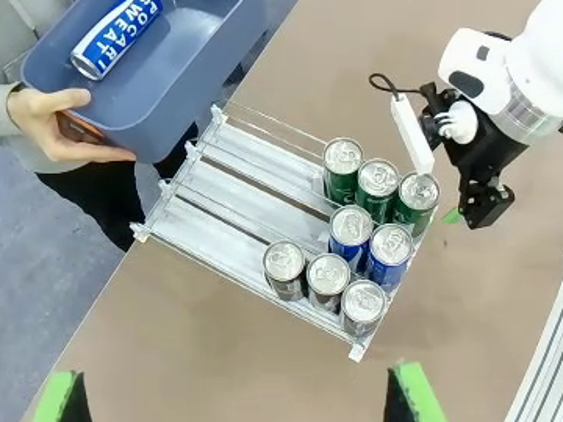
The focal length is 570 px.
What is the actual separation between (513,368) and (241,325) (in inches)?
15.23

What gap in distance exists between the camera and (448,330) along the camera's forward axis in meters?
0.746

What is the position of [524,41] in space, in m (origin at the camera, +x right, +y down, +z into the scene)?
(0.206, -0.140, 0.428)

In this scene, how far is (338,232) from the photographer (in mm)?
663

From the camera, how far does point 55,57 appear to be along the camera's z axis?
2.088 feet

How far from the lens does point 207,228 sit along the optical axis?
82.3cm

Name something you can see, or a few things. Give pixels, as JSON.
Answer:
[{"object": "blue plastic tub", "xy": [190, 58]}]

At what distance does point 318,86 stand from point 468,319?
43.6cm

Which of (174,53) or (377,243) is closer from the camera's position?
(377,243)

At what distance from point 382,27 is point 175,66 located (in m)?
0.422

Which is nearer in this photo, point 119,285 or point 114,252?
point 119,285

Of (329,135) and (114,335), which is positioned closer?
(114,335)

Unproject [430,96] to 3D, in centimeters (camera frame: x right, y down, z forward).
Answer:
(14.4, -10.9, 52.0)

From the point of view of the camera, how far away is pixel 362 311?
2.105 ft

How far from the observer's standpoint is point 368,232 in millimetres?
659

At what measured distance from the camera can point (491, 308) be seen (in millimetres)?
752

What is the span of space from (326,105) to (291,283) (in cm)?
33.6

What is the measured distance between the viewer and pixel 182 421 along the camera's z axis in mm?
726
